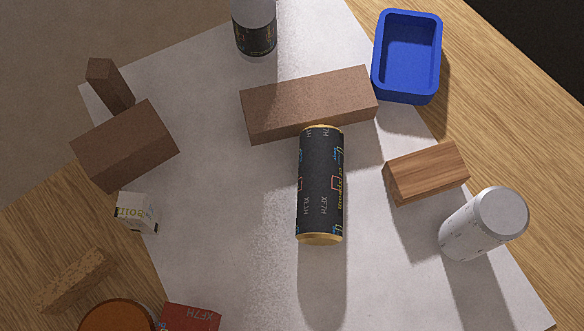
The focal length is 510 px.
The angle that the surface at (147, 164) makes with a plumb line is 0 deg.
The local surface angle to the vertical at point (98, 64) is 90 deg.
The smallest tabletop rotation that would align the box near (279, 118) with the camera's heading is 75 deg.
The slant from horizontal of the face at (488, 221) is 0 deg.
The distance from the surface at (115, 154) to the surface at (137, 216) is 8 cm.
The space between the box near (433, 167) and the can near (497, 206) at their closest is 3 cm.
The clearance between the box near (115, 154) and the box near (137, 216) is 4 cm.
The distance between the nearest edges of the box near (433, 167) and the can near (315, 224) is 5 cm.
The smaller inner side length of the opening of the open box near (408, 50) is 7 cm.
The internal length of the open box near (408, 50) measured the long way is 11 cm.
